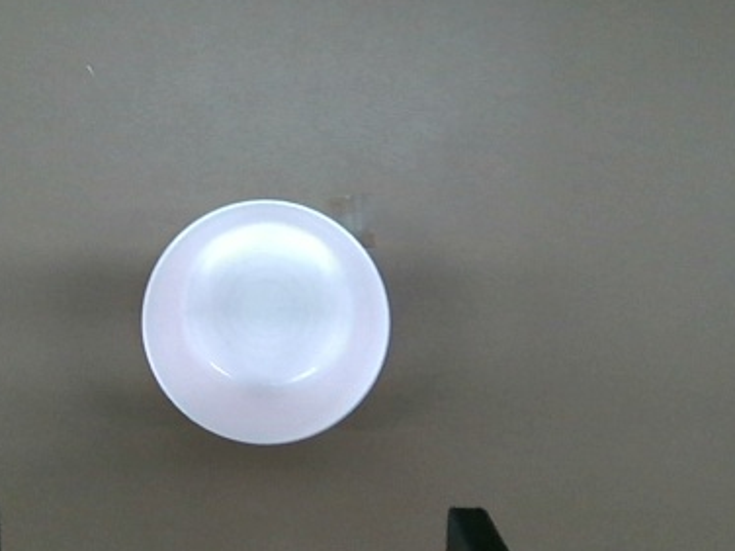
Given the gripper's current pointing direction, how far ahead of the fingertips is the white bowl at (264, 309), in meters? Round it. Roughly 0.25 m
